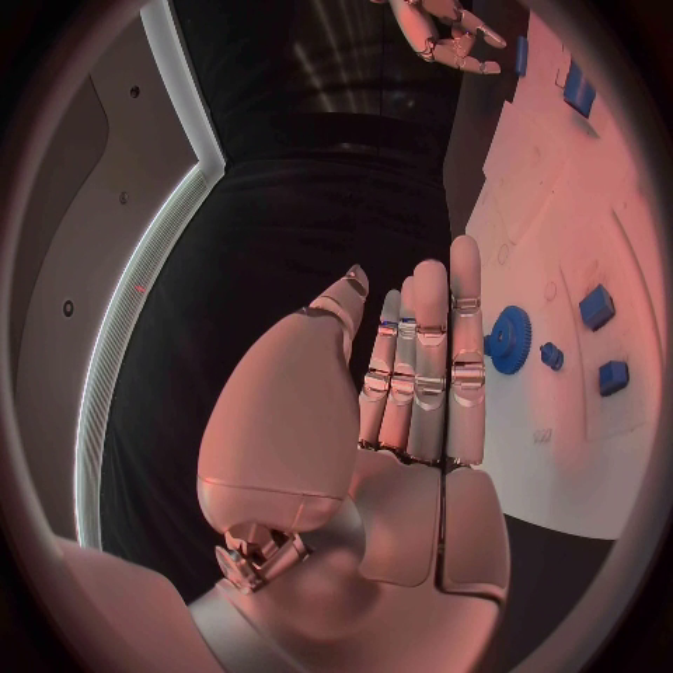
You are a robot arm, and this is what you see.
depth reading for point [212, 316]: 0.81 meters
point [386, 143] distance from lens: 0.90 meters
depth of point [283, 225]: 0.90 meters
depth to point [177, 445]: 0.66 meters
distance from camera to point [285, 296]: 0.79 meters
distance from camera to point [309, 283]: 0.80 meters
